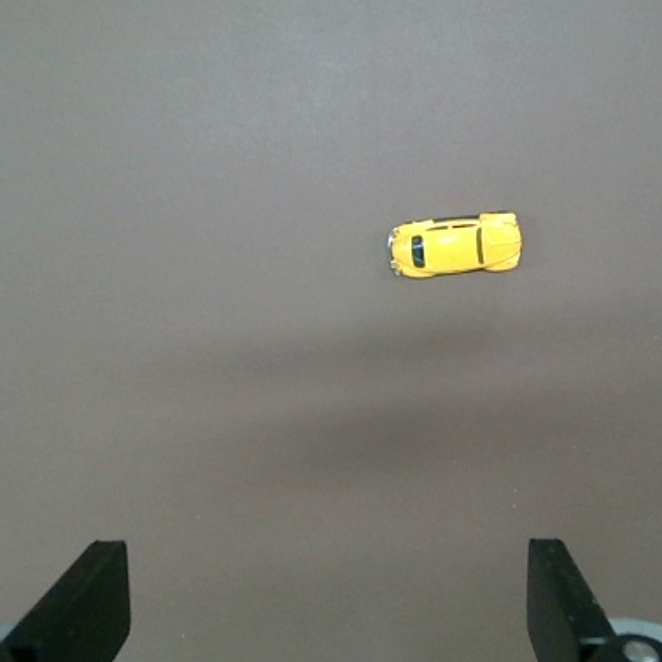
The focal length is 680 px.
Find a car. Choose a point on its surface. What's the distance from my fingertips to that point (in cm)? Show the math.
Where the fingertips would meet: pixel (330, 551), depth ~ 16.4 cm
Car: pixel (454, 242), depth ~ 54.7 cm
Forward = object depth - fingertip depth = 54.7 - 16.4 = 38.3 cm
Right of the fingertips ~ 7.6 cm
Down from the fingertips ~ -10.4 cm
Straight-line distance = sqrt(forward**2 + right**2 + down**2) = sqrt(38.3**2 + 7.6**2 + (-10.4)**2) = 40.4 cm
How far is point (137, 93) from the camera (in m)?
0.56
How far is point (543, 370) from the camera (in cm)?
59.4
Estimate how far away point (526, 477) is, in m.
0.61
